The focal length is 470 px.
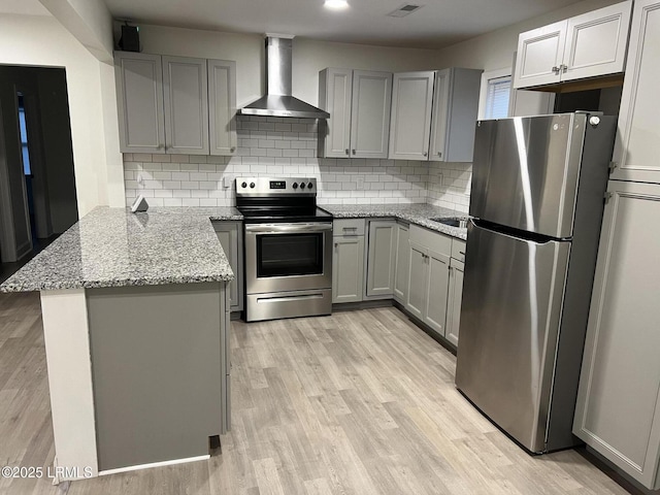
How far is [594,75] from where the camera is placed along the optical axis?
88.6 inches

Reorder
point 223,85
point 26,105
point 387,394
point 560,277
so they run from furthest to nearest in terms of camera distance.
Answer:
point 26,105 > point 223,85 > point 387,394 > point 560,277

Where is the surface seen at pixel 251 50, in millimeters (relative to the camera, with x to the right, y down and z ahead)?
(-717, -1796, 4316)

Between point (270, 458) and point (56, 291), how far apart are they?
1.25 meters

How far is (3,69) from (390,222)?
16.0ft

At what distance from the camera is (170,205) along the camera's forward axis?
14.3ft

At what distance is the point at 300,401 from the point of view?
2861 millimetres

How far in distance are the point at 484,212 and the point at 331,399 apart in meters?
1.43

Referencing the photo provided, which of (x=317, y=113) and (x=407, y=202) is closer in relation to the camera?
(x=317, y=113)

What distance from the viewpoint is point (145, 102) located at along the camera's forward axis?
3.87 metres

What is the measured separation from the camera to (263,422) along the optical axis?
2.63m

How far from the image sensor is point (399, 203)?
5.05 m

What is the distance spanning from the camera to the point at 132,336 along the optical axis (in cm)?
211

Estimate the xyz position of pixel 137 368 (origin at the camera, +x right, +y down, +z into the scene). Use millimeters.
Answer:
(-868, 547, 2143)

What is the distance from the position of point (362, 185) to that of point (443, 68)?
4.65 feet

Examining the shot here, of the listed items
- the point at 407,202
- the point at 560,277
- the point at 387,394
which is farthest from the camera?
the point at 407,202

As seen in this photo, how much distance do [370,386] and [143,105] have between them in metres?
2.83

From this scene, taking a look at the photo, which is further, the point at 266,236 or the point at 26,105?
the point at 26,105

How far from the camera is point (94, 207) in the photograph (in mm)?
4227

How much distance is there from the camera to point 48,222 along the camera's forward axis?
6922mm

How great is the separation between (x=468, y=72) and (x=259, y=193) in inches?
84.8

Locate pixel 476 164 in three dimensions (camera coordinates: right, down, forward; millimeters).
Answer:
(847, -478, 2734)

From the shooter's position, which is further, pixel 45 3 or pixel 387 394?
pixel 387 394
